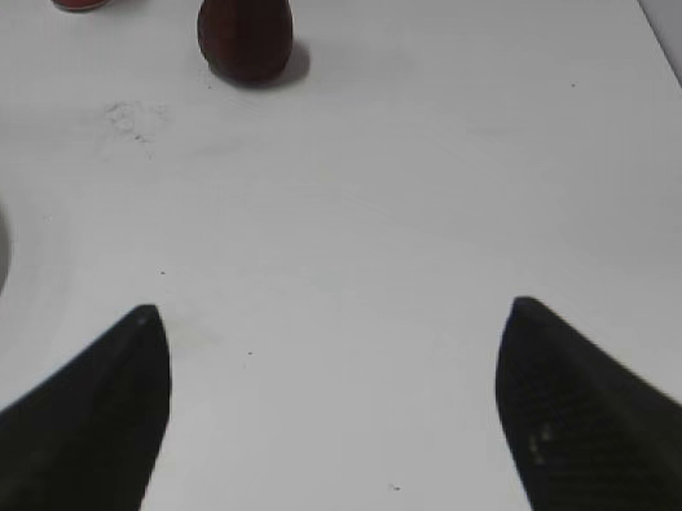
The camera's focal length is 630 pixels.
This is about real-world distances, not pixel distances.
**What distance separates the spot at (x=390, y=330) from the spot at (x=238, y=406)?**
87 millimeters.

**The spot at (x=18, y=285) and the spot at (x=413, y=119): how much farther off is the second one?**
79 millimeters.

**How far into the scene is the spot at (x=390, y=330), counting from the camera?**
342 millimeters.

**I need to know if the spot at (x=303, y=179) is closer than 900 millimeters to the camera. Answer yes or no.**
Yes.

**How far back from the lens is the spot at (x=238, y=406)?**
319 millimeters.

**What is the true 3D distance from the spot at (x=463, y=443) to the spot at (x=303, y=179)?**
192 millimeters.

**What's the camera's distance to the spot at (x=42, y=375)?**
331 millimeters.

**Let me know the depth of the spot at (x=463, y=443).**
306 millimeters.

